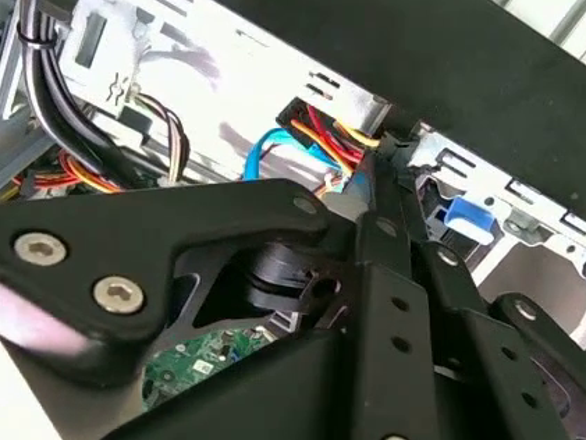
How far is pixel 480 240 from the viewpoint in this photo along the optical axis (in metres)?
0.182

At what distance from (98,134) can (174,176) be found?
0.186 feet

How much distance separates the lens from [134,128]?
0.346 meters

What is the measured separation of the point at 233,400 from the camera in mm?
69

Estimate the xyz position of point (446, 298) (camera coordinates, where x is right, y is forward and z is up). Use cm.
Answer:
(3.1, 10.7, -1.6)

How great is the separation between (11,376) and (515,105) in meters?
0.132

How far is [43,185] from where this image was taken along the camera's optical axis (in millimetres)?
313

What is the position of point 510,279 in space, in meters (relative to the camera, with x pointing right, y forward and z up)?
(0.116, 0.284, -0.032)

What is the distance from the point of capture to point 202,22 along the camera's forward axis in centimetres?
14.8

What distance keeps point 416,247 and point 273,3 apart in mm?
71

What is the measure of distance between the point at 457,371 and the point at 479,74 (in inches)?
3.30

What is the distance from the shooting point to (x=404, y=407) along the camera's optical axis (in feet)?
0.229

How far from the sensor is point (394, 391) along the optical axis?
0.234ft

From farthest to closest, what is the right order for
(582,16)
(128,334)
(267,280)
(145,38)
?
(582,16), (145,38), (267,280), (128,334)

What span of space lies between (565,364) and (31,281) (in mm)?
93

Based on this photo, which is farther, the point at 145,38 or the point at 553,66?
the point at 145,38

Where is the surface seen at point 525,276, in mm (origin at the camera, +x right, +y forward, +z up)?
(117, 267, -28)

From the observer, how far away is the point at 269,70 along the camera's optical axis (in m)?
0.153

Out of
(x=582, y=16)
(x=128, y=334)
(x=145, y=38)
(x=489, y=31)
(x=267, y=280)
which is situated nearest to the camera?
(x=128, y=334)

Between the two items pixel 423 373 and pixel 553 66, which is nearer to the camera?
pixel 423 373

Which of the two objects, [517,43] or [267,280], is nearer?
[267,280]

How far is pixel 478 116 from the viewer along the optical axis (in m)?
0.148

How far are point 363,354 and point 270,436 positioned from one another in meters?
0.017
